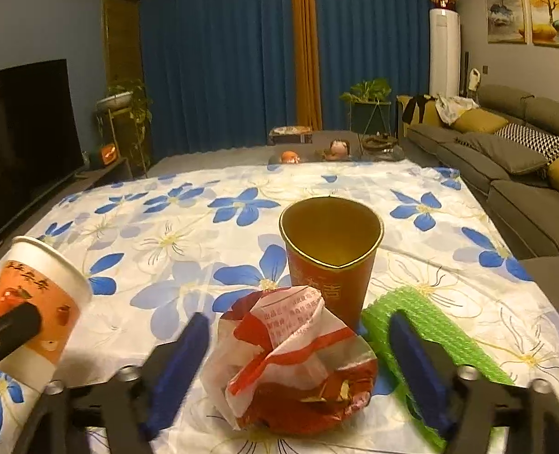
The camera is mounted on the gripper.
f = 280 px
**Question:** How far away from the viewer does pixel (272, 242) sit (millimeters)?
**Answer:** Close to 298 mm.

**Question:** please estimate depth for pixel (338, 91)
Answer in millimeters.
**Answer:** Approximately 2828 mm.

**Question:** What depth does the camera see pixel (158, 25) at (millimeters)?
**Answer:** 2438 mm from the camera.

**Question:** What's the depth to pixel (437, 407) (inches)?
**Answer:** I'd say 2.2 in.

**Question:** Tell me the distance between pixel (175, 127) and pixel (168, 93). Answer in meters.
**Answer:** 0.423 m or so.

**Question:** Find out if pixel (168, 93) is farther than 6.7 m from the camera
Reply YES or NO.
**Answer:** NO.

